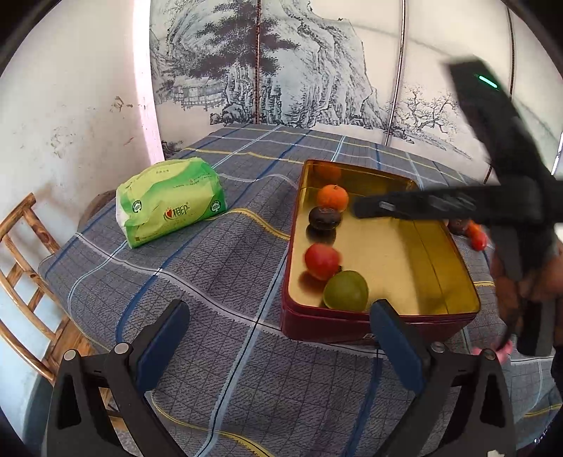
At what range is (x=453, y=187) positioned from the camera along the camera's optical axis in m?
0.075

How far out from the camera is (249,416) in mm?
108

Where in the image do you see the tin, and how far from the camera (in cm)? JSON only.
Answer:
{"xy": [440, 267], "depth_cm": 20.0}

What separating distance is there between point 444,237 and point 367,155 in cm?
33.9

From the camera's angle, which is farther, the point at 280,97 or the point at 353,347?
the point at 280,97

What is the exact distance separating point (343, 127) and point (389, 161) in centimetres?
30.8

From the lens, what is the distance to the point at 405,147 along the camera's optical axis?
2.173 ft

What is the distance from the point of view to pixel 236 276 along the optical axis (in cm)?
19.6

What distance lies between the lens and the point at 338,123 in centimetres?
68.4

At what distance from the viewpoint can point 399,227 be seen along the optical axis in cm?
27.2

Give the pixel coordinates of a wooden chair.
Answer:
(17, 253)

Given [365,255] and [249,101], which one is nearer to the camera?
[365,255]

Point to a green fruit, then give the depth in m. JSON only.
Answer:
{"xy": [346, 291], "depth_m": 0.157}

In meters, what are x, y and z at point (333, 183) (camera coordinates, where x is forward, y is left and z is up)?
(0.312, -0.080, 0.083)

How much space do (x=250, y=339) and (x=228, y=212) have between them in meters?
0.148

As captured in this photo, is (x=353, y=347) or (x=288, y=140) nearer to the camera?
(x=353, y=347)

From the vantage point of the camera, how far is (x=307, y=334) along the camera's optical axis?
146mm

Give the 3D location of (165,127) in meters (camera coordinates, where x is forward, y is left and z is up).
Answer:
(0.795, 0.521, 0.510)

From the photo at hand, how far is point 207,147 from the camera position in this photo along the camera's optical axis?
469 mm

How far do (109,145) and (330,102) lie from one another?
0.896 meters

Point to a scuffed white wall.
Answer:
[70, 105]

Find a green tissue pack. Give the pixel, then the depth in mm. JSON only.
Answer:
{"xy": [171, 200], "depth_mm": 217}

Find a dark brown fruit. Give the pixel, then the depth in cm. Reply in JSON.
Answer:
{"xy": [324, 218], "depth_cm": 23.7}
